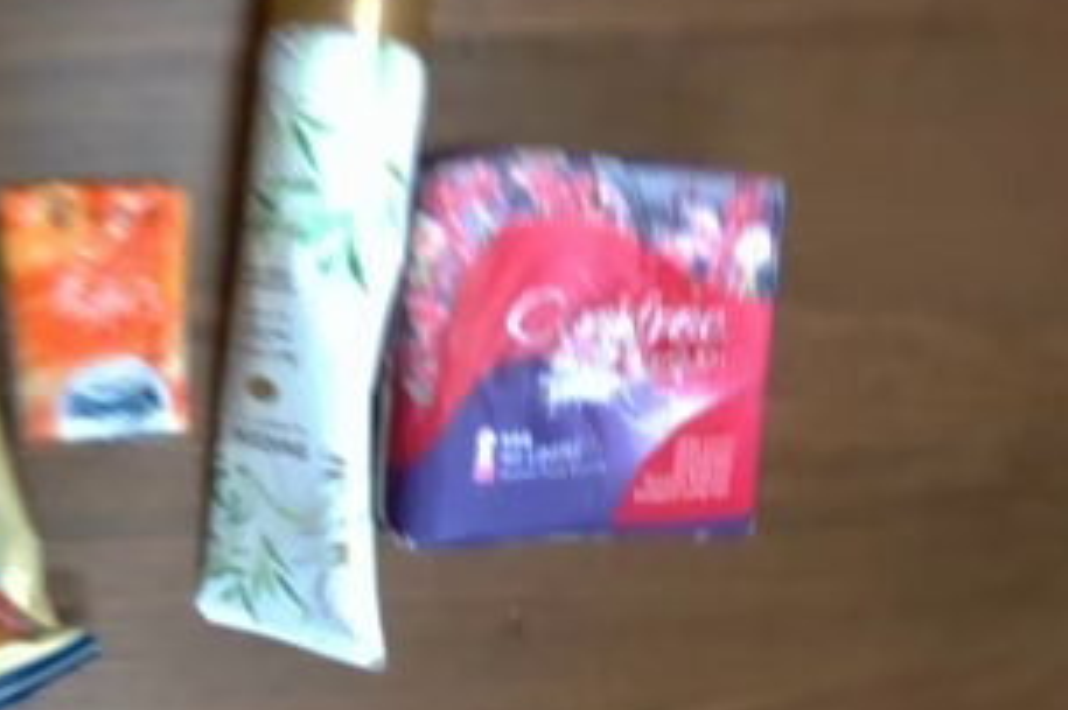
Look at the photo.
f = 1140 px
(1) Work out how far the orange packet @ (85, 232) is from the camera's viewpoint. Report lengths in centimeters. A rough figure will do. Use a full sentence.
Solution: From the viewpoint of this photo, the orange packet @ (85, 232) is 32 centimeters away.
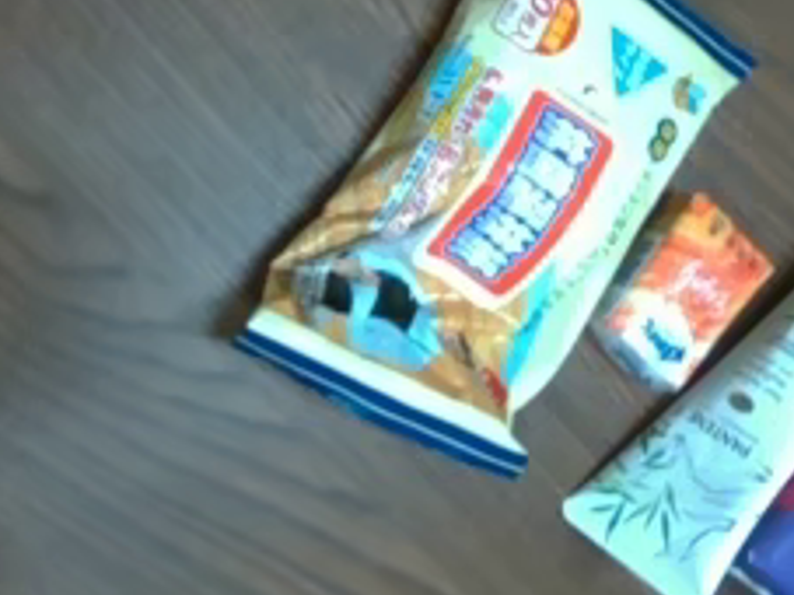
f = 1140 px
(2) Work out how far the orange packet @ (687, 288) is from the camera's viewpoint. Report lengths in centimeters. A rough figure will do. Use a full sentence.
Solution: From the viewpoint of this photo, the orange packet @ (687, 288) is 50 centimeters away.
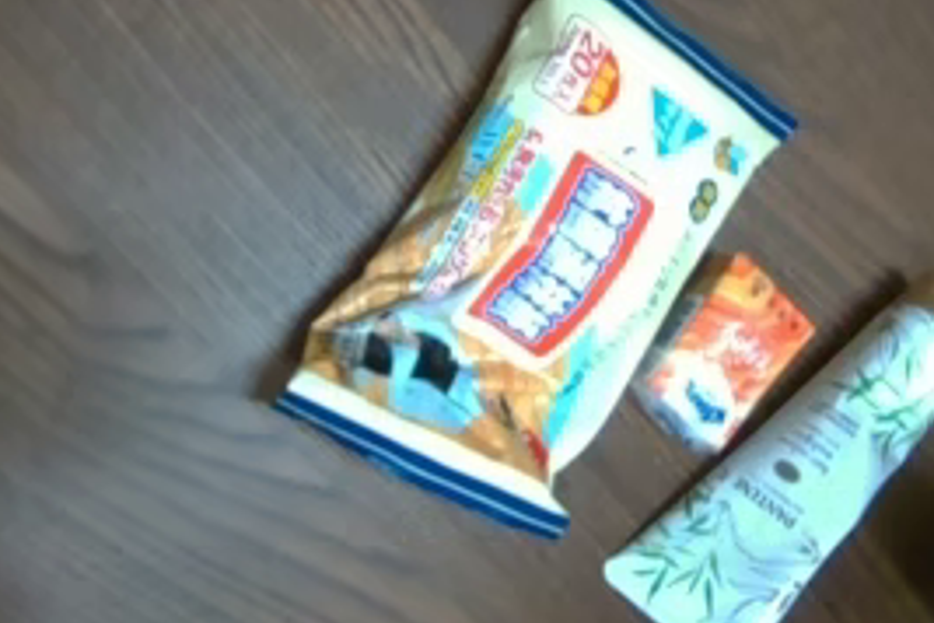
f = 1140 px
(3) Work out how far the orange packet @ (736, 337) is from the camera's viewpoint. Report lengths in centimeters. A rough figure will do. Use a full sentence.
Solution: From the viewpoint of this photo, the orange packet @ (736, 337) is 50 centimeters away.
